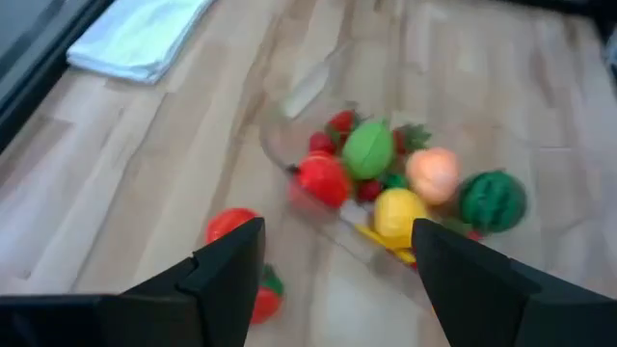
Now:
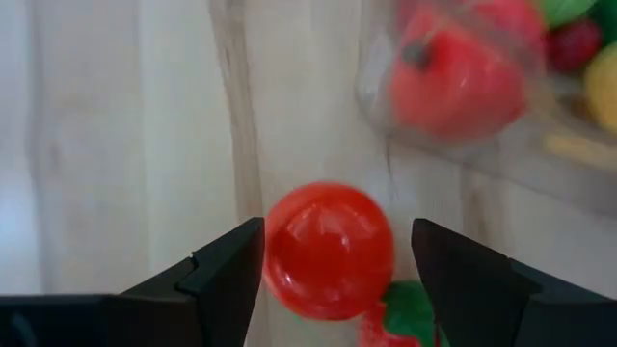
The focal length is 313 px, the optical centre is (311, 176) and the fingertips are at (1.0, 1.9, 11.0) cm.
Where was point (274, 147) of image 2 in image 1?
[233, 195]
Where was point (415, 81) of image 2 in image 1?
[292, 177]
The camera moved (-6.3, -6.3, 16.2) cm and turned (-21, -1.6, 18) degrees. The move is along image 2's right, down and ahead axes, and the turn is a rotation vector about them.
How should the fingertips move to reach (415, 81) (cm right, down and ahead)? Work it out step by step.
In image 1: (292, 177)
Lens distortion: small
With the camera's turn undone = (292, 177) rotated by (21, 1.6, -18) degrees = (282, 64)
Disparity in x = 282 - 415 = -133 px
Pixels from centre = 282 - 311 = -29 px
Depth = (focal length × move right - pixels from centre × move ahead) / disparity = (313 × (-6.3) - (-29) × 16.2) / (-133) = (-1971.9 - (-469.8)) / (-133) = -1502.1 / (-133) = 11.3 cm
Right of the camera = (x - centre x) × depth / focal length = (415 - 311) × 11.3 / 313 = 3.8 cm
Down from the camera = (y - centre y) × depth / focal length = (81 - 176) × 11.3 / 313 = -3.4 cm
From the fingertips = (right, down, depth) - fingertips = (3.8, -3.4, 11.3) - (1.0, 1.9, 11.0) = (2.8, -5.3, 0.3) cm
Between the fingers? no
